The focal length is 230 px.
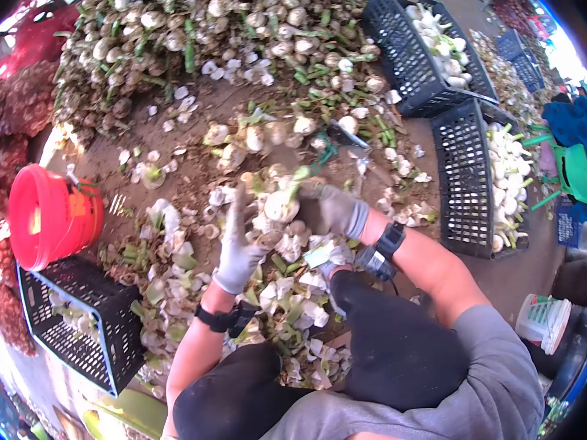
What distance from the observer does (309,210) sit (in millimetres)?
367

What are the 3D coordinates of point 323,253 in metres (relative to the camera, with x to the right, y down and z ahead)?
(0.068, 0.076, 0.508)

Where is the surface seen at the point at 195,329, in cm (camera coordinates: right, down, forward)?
(-14.8, 16.7, 29.1)

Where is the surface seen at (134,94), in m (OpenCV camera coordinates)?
(-0.440, -0.366, 0.445)

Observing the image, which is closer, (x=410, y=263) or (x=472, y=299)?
(x=472, y=299)

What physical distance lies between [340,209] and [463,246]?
41.0cm

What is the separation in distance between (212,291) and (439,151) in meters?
0.70

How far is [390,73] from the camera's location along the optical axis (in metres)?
0.52

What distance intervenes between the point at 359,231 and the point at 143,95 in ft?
2.11

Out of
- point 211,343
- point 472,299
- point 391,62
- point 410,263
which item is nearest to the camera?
point 472,299

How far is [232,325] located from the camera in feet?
1.10

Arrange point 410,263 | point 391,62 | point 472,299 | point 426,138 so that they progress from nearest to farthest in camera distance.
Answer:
point 472,299
point 410,263
point 391,62
point 426,138

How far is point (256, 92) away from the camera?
51.4 centimetres

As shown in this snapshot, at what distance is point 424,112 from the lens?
532mm

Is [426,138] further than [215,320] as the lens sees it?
Yes

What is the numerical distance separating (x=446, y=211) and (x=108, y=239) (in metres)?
0.98

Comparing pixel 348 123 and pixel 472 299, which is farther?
pixel 348 123

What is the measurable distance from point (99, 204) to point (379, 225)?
69.0 centimetres

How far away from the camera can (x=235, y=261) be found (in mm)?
309

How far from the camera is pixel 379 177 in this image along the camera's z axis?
567mm

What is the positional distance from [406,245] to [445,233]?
374 millimetres

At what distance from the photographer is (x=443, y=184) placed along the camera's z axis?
22.62 inches

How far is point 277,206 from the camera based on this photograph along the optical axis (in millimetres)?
329
